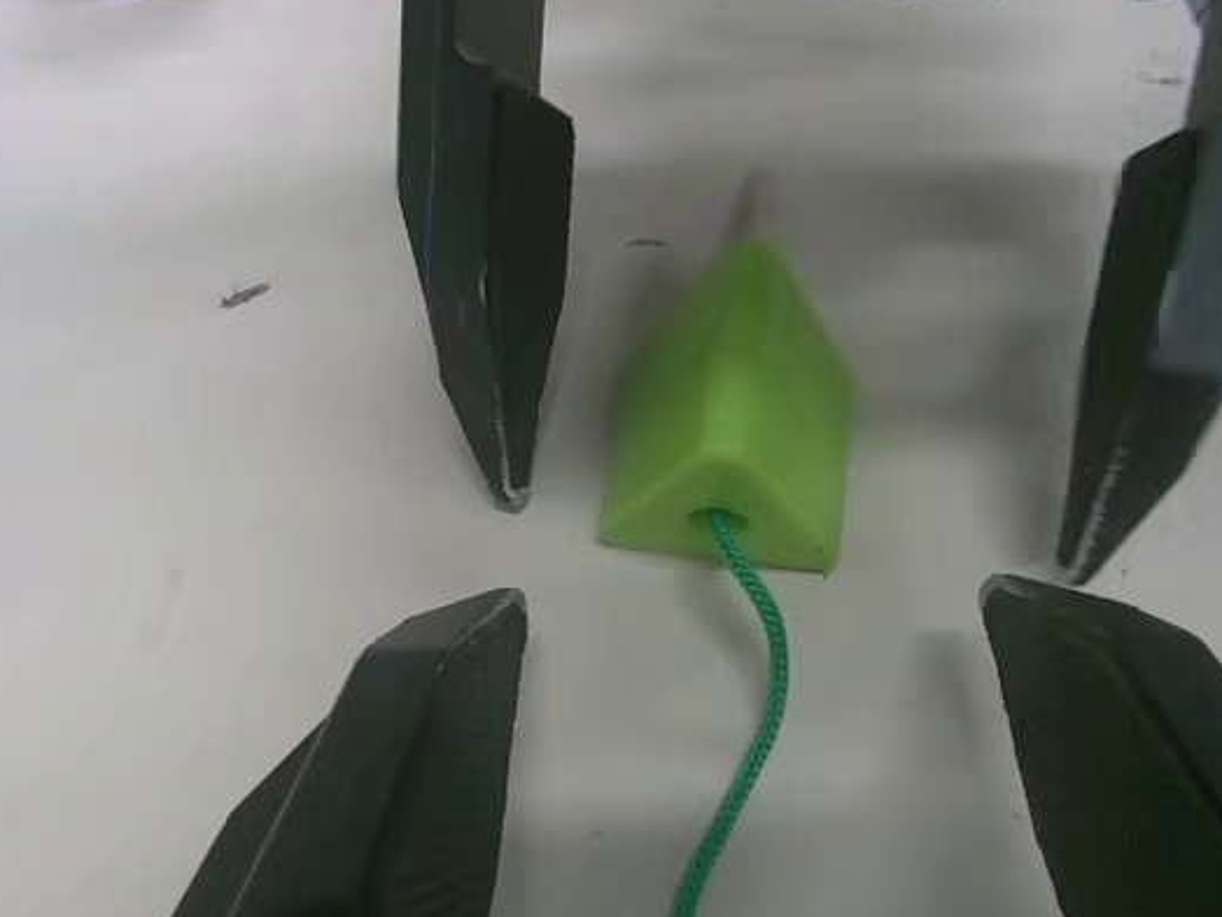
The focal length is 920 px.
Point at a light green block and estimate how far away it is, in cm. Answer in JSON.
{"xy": [738, 393], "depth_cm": 10.5}
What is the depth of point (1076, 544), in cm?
10.5
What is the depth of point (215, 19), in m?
0.175
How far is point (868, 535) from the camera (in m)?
0.120
